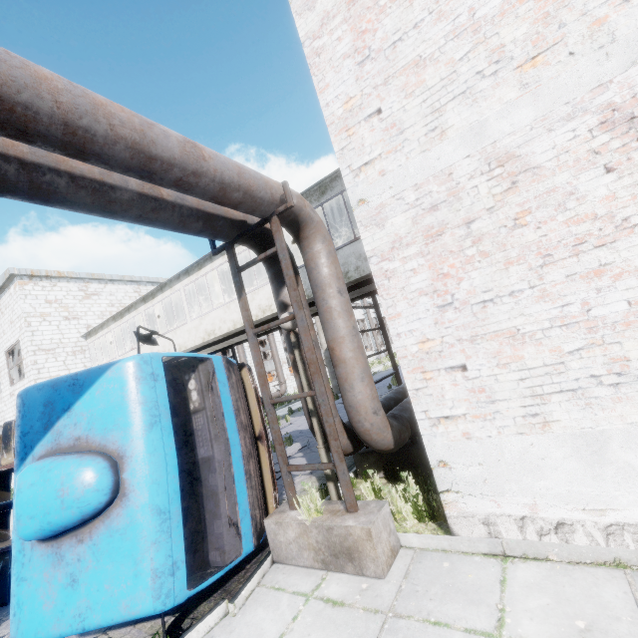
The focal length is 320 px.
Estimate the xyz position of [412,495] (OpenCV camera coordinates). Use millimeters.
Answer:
(1334, 2533, 4566)

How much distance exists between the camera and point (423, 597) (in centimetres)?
326

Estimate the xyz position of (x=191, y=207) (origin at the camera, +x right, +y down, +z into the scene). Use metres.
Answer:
(-1.71, -1.49, 4.28)

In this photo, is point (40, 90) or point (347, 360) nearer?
point (40, 90)

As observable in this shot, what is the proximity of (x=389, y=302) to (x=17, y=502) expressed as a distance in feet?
15.5

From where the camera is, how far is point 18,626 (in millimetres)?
3307

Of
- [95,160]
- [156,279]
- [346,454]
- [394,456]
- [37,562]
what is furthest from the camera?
[156,279]

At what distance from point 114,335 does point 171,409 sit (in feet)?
45.8

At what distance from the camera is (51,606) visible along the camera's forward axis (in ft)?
10.8

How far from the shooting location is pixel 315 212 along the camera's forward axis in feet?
17.3

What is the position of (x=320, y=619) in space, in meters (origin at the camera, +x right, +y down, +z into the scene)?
(0.02, 3.15, 3.34)

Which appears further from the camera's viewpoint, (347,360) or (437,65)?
(347,360)

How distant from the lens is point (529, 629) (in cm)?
264

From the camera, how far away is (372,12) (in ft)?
13.9

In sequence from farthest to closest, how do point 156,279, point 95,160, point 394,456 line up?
point 156,279, point 394,456, point 95,160

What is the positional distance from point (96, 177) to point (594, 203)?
503 centimetres

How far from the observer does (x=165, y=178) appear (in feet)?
10.8

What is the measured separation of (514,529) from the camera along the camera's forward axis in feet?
11.8

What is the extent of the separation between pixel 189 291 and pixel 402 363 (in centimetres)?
1523

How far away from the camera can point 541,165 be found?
332cm

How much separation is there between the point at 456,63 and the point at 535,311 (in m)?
3.00

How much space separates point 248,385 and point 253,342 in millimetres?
1523

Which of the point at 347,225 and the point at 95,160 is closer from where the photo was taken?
the point at 95,160
